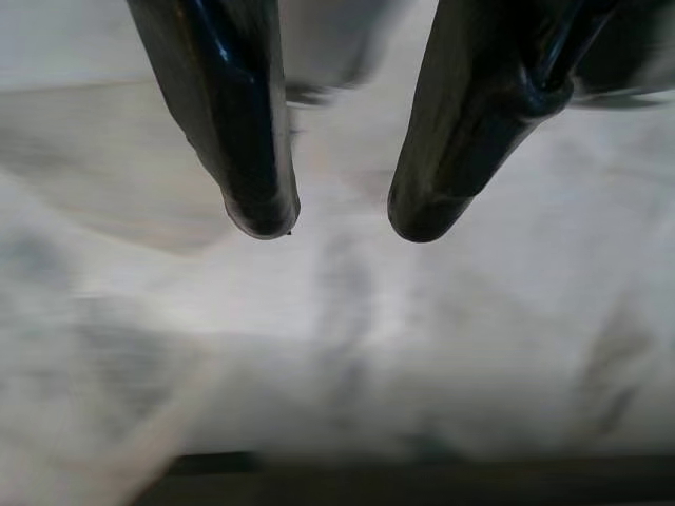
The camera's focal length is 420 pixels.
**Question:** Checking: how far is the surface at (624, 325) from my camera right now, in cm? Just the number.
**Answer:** 78.9

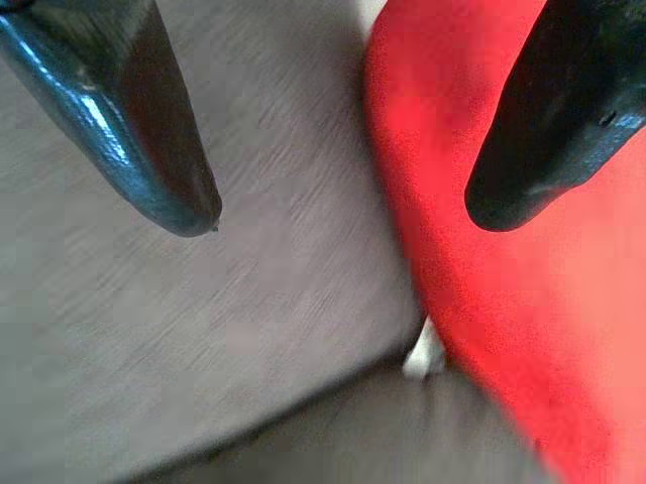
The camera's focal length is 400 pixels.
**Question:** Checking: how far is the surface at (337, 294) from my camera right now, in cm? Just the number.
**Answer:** 20.5

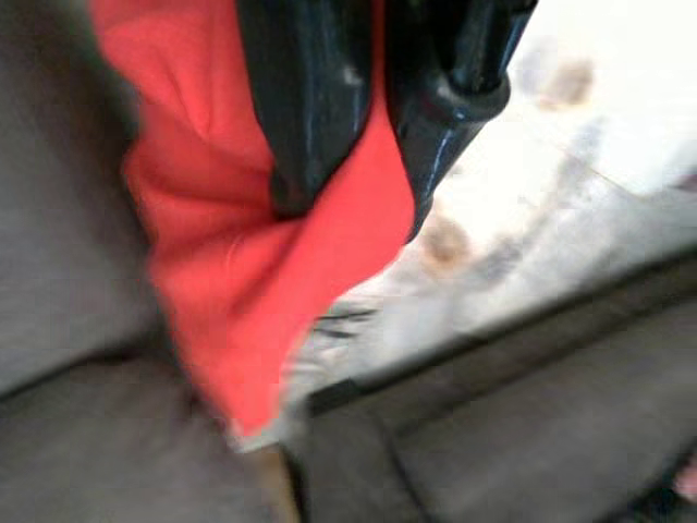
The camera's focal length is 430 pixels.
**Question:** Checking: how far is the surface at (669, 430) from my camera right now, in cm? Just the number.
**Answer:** 95.3

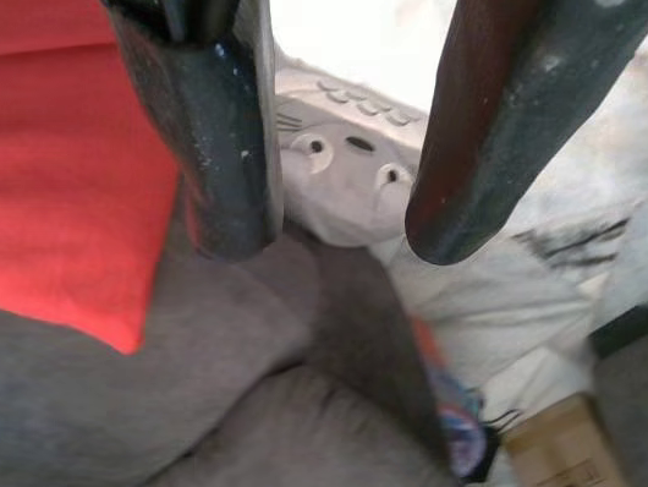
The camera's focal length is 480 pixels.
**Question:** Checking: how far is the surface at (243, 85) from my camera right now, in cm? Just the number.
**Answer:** 5.7

